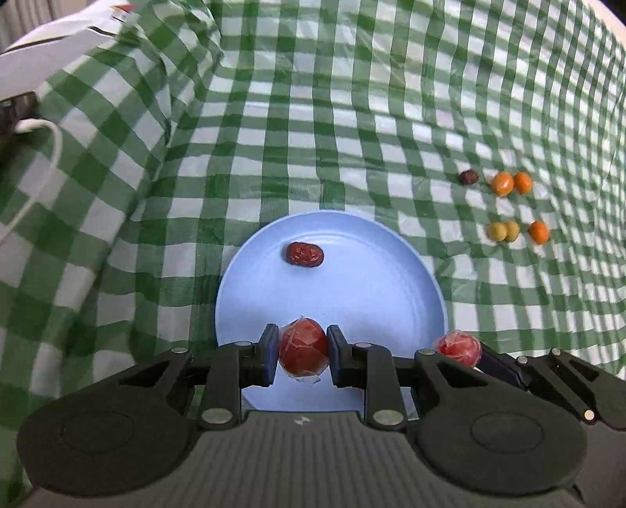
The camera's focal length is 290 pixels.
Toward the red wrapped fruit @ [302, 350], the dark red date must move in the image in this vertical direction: down.
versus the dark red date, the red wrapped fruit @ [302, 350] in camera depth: closer
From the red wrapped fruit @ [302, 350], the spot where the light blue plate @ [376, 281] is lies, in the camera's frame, 7 centimetres right, 2 centimetres up and 13 centimetres forward.
